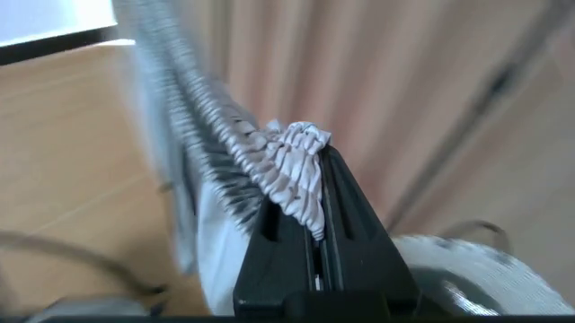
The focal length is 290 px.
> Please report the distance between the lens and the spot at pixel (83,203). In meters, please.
That's 1.087 meters.
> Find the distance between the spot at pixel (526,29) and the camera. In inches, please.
The camera is 22.6 inches from the spot at pixel (526,29).
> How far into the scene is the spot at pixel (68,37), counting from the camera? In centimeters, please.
Somewhere near 175.2 centimeters.
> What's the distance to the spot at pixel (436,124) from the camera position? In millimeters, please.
Its depth is about 797 millimeters.
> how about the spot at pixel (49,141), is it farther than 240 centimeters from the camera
no
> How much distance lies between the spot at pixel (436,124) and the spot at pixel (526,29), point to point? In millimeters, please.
I get 282 millimeters.
